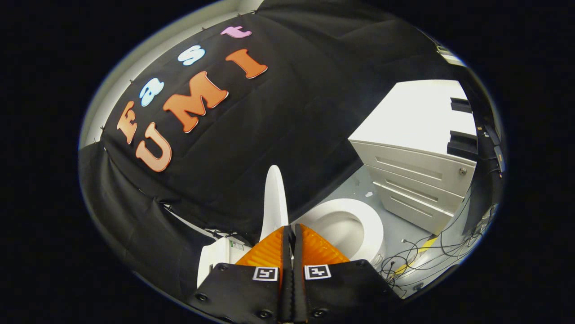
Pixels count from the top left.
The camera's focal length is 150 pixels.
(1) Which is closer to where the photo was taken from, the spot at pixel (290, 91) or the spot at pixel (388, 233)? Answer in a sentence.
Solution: In the depth comparison of the spot at pixel (290, 91) and the spot at pixel (388, 233), the closer one is the spot at pixel (388, 233).
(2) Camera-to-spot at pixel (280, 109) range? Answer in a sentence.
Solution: The estimated depth of the spot at pixel (280, 109) from the camera is 95.7 centimeters.
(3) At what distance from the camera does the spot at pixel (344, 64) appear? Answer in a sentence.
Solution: The z-distance from the camera to the spot at pixel (344, 64) is 85.2 centimeters.
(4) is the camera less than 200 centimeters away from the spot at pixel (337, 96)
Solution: yes
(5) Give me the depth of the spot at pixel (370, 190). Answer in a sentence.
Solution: Relative to the camera, the spot at pixel (370, 190) sits at a depth of 109.4 centimeters.
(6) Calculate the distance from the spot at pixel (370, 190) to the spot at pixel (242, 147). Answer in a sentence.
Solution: The spot at pixel (370, 190) and the spot at pixel (242, 147) are 107.3 centimeters apart.
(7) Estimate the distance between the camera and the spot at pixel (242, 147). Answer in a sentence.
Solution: The photo places the spot at pixel (242, 147) at a depth of 97.0 centimeters.
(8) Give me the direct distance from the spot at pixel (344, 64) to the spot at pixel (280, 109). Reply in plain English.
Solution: Straight-line distance, the spot at pixel (344, 64) to the spot at pixel (280, 109): 72.3 centimeters.
